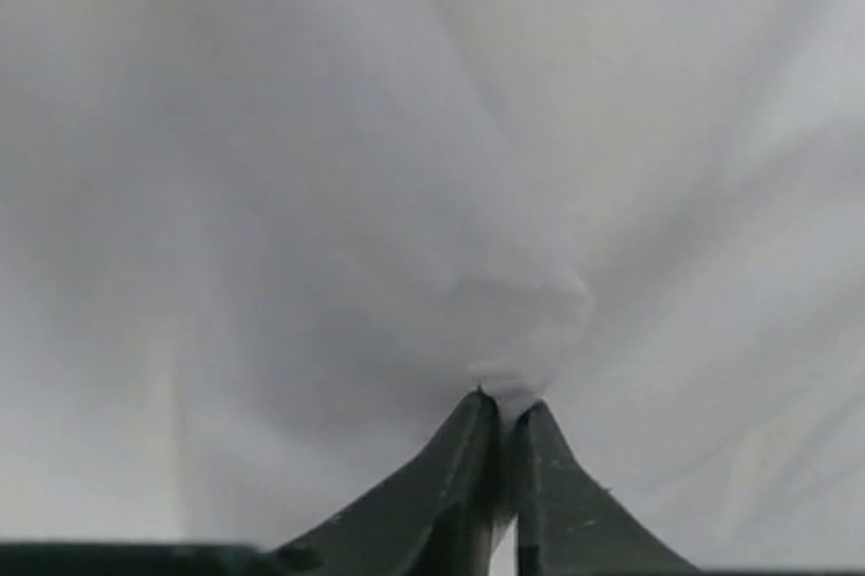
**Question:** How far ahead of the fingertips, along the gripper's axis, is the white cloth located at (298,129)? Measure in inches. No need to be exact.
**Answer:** Approx. 2 inches.

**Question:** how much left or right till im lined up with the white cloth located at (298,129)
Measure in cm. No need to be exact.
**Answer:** Approximately 4 centimeters left.

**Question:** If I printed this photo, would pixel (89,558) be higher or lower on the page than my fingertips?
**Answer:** Pixel (89,558) is lower in the photo.

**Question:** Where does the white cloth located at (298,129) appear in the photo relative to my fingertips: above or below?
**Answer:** In the photo, the white cloth located at (298,129) is above the fingertips.

